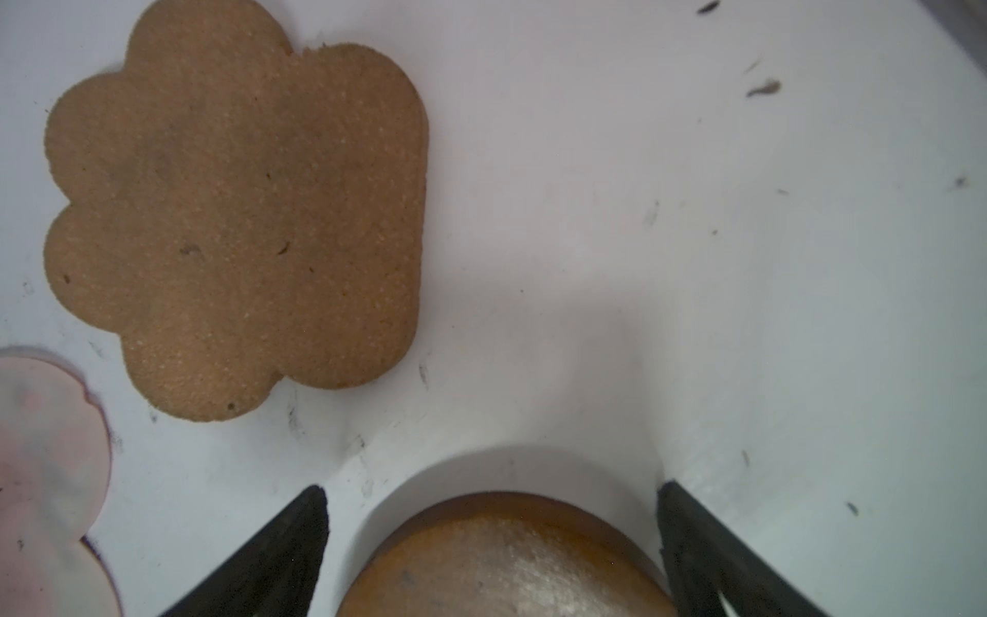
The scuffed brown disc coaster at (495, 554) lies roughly 0.5 in from the fingertips.
